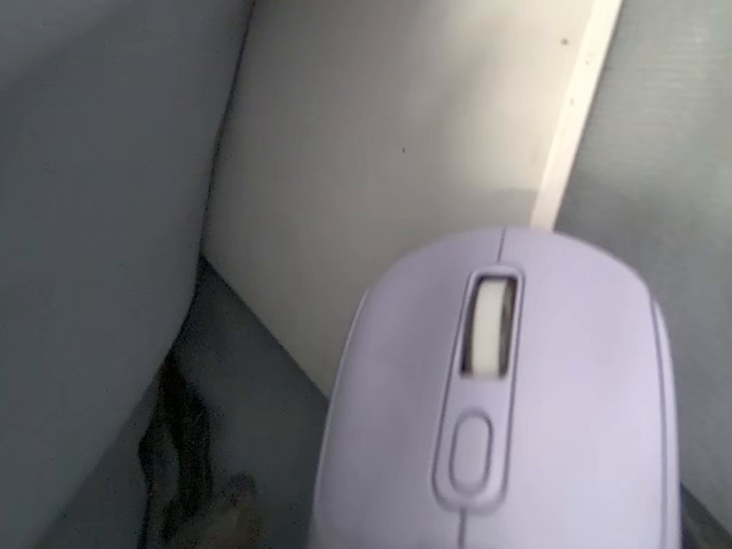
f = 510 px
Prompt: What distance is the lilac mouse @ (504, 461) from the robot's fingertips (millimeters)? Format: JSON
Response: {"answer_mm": 31}

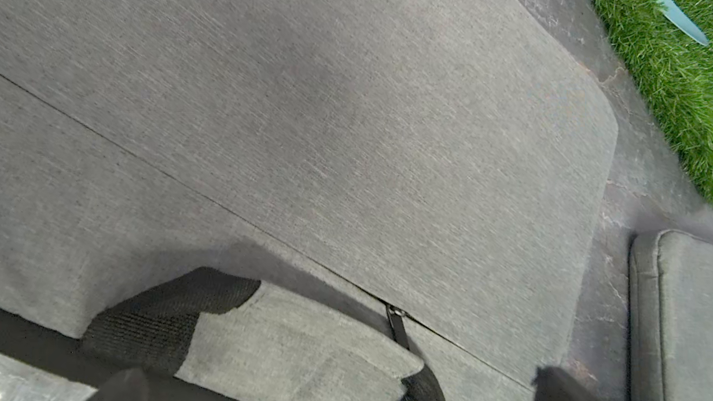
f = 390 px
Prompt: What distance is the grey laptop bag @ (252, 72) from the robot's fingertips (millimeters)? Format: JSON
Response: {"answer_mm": 148}

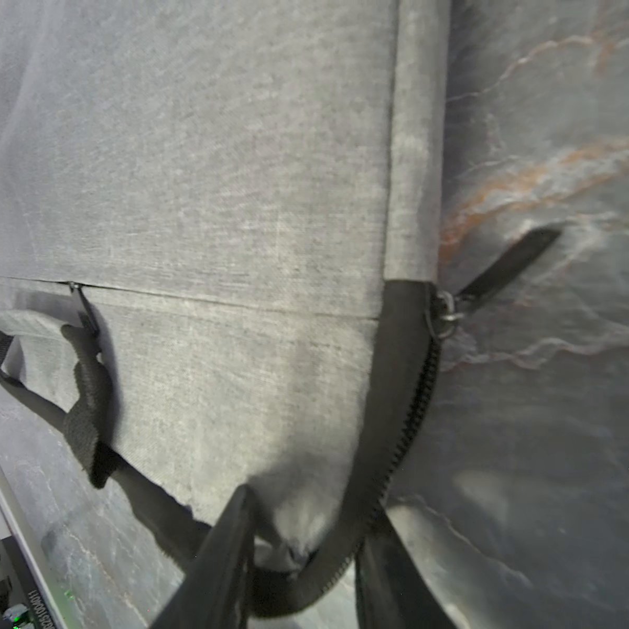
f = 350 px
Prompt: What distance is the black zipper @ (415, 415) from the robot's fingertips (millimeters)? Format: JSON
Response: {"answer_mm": 40}

